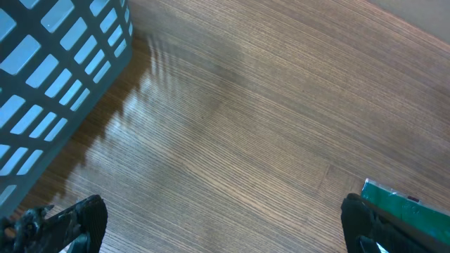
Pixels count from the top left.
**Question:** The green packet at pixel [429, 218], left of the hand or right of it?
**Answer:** right

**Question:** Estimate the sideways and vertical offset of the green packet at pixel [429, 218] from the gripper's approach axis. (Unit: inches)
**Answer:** right: 10.2, down: 6.3

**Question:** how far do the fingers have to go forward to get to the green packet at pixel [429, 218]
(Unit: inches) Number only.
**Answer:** 5.4

